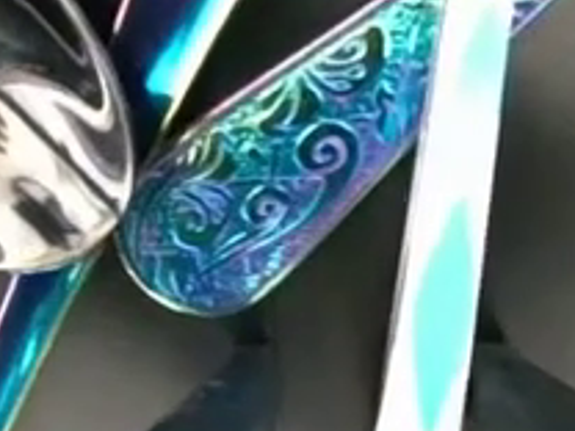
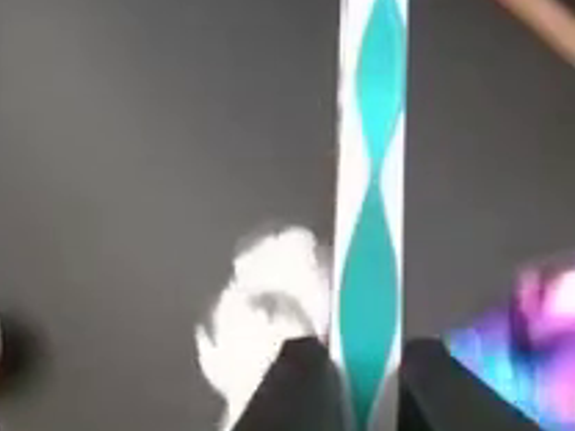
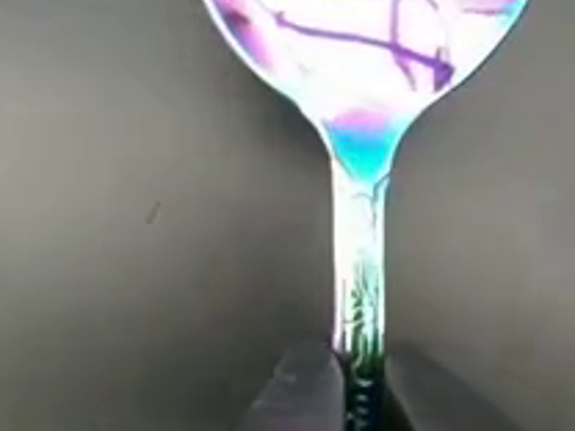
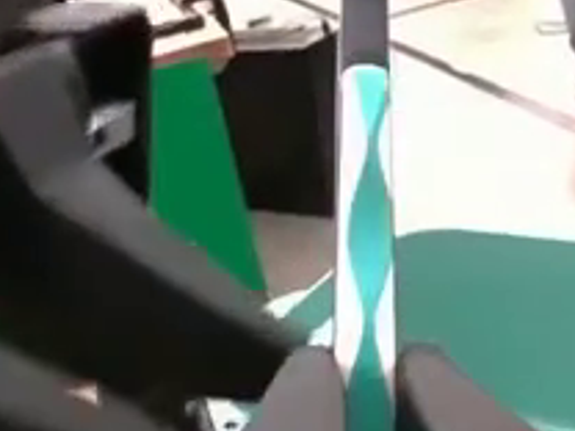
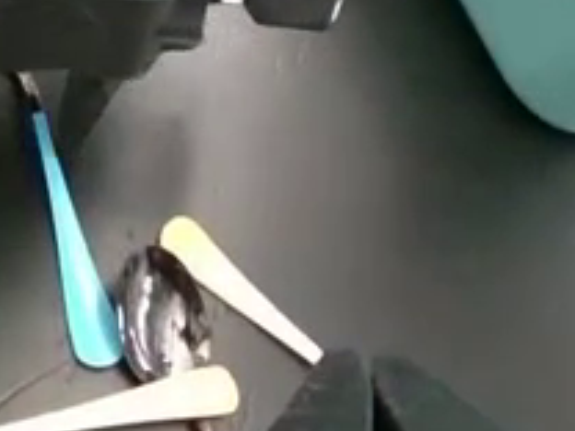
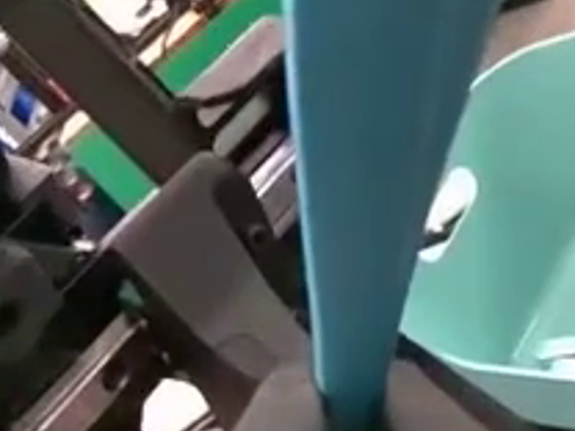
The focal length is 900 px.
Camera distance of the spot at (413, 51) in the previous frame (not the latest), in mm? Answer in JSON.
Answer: {"value_mm": 429}
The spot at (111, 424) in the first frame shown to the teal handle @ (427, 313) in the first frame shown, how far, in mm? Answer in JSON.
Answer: {"value_mm": 43}
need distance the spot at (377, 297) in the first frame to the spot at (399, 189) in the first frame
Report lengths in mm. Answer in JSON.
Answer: {"value_mm": 14}
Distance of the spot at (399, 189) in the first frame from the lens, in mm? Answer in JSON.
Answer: {"value_mm": 96}
